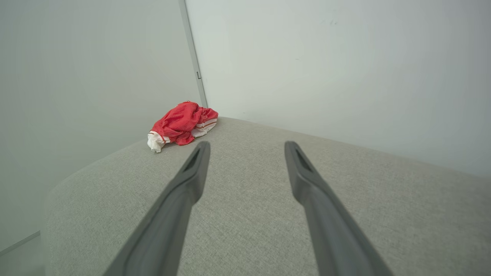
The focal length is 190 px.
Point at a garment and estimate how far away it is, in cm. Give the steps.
Pixel: (182, 125)
Endpoints: (146, 143), (211, 108)
Size in pixels = sqrt((211 - 146)**2 + (143 - 108)**2) = 74 px
Real size ~ 19.3 cm
Depth = focal length * real size / size in pixels = 190 * 19.3 / 74 = 49.6 cm
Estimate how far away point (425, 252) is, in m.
0.18
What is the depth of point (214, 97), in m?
0.97
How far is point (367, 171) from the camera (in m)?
0.31
